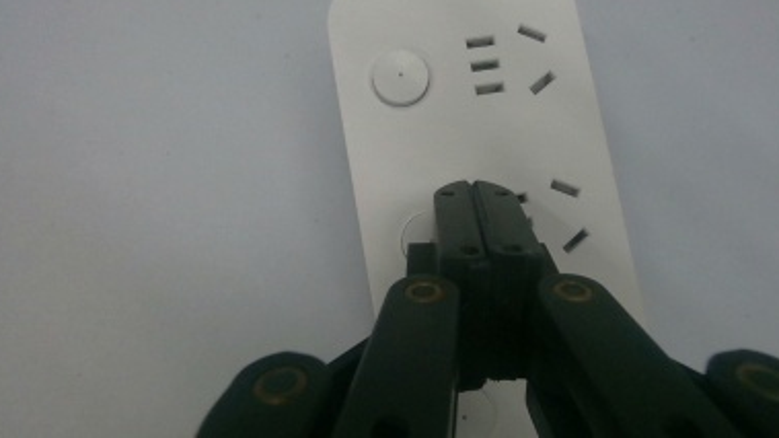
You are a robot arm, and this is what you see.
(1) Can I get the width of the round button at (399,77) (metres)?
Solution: About 0.014 m.
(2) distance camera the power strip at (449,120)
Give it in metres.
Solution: It's about 0.112 m away.
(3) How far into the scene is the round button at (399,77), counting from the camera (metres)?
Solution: Around 0.112 m.
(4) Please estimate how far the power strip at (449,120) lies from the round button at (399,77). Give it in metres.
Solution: Around 0.016 m.
